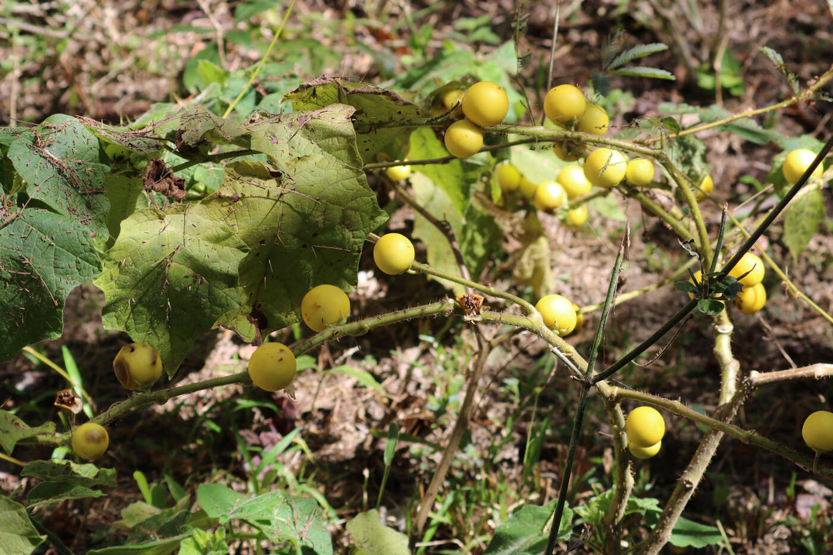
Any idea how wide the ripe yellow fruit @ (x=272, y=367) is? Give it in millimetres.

Approximately 25 mm.

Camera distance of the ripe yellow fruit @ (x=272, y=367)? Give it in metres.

0.425 m.

